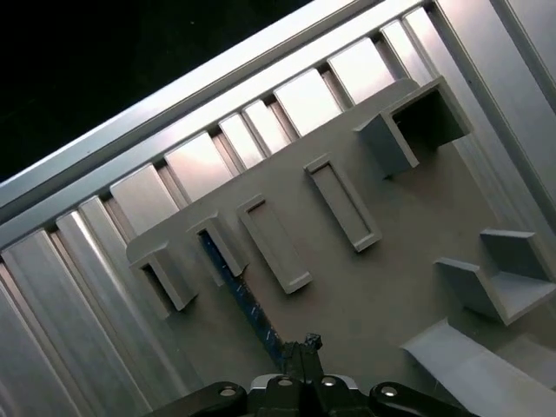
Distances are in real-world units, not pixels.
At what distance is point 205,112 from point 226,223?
7.1cm

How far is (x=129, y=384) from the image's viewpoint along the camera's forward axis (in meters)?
0.21

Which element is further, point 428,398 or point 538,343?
point 538,343

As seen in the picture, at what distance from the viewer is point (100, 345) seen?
213 millimetres

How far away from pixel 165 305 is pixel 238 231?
0.192 ft

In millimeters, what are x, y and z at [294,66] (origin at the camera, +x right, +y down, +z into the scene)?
(11, -92, 215)

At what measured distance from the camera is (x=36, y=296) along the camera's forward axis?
0.697 ft

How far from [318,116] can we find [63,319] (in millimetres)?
203

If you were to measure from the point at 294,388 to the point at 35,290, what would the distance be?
0.19 metres

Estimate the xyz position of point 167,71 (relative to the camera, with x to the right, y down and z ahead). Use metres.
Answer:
(-0.328, -0.423, 1.023)

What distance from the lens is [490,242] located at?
0.674 feet

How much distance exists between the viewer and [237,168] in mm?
218

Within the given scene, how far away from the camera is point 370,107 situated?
211mm

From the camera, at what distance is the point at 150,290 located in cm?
18.5

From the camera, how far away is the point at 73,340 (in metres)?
0.21

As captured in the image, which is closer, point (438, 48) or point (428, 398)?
point (428, 398)

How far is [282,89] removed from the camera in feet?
0.71

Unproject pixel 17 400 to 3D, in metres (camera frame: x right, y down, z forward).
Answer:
(-0.161, 0.116, 0.212)

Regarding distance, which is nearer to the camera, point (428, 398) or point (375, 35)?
point (428, 398)

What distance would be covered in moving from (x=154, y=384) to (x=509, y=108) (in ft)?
0.94

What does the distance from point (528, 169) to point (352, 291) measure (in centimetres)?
13.9
